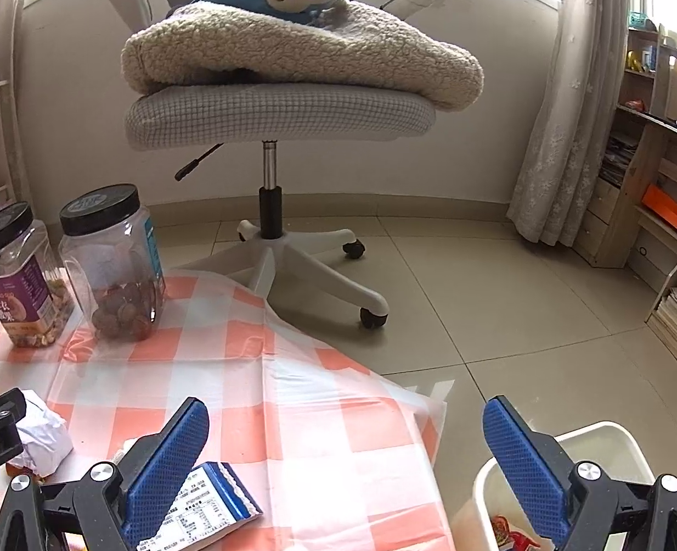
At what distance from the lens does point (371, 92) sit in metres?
0.414

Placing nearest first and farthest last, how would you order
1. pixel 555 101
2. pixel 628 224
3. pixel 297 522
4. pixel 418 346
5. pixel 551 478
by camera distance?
1. pixel 551 478
2. pixel 297 522
3. pixel 418 346
4. pixel 555 101
5. pixel 628 224

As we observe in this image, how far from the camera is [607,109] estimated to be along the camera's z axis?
86.2 centimetres

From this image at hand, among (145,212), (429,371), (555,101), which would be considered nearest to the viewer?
(145,212)

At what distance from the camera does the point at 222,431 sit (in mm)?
258

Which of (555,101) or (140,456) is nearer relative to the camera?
(140,456)

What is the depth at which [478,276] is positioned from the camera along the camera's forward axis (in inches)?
39.67

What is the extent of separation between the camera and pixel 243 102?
351 millimetres

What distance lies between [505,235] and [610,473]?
1.174m

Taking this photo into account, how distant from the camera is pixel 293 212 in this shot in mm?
1254

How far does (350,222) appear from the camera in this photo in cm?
124.1

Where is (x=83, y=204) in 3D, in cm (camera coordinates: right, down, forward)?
(-26.9, -8.3, 27.9)

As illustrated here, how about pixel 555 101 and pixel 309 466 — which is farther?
pixel 555 101

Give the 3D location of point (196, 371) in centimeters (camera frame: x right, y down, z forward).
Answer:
(-14.3, 9.3, 30.8)

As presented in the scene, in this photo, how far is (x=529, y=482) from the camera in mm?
68

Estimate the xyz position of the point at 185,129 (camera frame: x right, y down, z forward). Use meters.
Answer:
(-0.178, -0.175, 0.343)

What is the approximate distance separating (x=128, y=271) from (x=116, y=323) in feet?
0.243

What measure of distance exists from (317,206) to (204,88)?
2.964 feet

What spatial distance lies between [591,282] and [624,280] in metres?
0.286

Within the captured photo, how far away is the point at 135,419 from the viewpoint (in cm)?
25.2

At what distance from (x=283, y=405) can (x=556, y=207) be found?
1255mm

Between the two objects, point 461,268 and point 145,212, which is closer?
point 145,212

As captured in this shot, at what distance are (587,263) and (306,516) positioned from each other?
1.510 m
